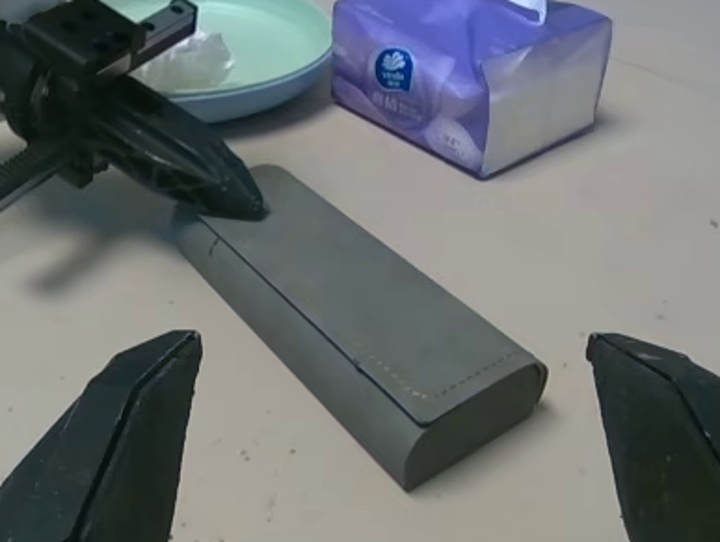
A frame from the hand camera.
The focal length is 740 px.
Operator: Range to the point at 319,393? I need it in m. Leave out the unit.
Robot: 0.237
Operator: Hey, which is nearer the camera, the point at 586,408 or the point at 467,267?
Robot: point at 586,408
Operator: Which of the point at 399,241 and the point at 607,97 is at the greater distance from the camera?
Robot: point at 607,97
